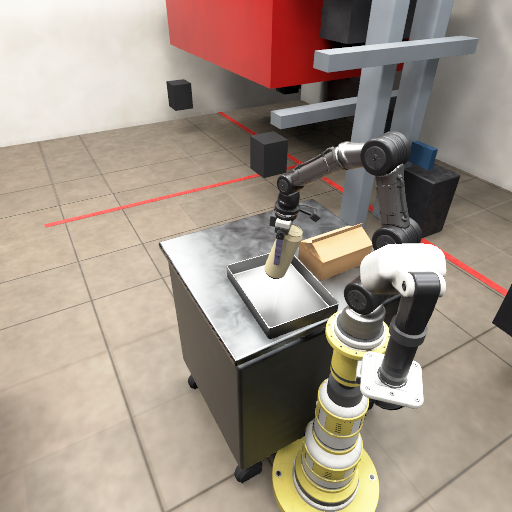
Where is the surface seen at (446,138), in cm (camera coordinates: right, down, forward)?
(195.0, -120.2, 408.2)

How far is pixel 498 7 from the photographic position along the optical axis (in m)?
3.315

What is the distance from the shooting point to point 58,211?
130.56 inches

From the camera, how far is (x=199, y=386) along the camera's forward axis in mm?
1765

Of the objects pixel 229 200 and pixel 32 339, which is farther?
pixel 229 200

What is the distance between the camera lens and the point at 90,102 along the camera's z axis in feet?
15.227

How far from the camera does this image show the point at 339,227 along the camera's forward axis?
163.8 centimetres

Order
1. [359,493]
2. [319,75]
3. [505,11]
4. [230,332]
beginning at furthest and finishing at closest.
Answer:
1. [505,11]
2. [319,75]
3. [359,493]
4. [230,332]

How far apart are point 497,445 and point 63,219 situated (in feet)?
10.484

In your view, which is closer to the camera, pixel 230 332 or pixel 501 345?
pixel 230 332

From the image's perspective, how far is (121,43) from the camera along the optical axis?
4483mm

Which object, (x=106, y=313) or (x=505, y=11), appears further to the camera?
(x=505, y=11)

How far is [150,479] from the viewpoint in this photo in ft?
5.289

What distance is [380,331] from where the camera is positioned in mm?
1053

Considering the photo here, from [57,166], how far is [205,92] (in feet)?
7.222

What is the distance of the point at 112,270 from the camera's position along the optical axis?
2693 millimetres

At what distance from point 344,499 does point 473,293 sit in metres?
1.641

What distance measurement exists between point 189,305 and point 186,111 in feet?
14.376

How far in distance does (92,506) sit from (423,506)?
1.274m

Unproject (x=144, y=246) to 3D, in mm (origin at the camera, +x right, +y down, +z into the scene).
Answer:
(-816, -70, 2920)

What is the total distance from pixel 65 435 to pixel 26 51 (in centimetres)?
402.0

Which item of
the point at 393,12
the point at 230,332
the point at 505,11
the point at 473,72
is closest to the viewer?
the point at 230,332

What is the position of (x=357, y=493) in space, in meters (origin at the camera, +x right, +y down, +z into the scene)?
(0.390, 0.912, 1.532)
